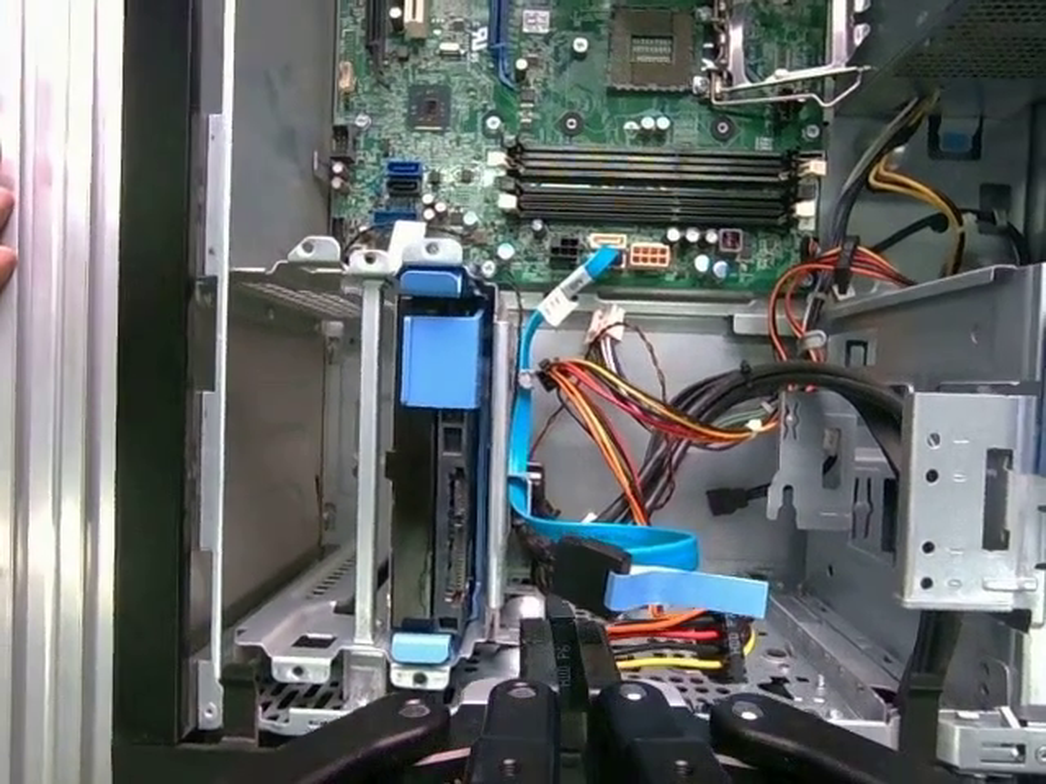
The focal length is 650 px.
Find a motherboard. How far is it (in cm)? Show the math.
Location: (549, 131)
Opposite edges: (334, 147), (821, 147)
Size in the image = 821 - 334 = 487 px
Real size ~ 24.5 cm
Depth = focal length * real size / size in the image = 650 * 24.5 / 487 = 32.7 cm
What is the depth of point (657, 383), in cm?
33.7
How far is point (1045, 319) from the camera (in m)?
0.18
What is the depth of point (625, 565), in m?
0.13
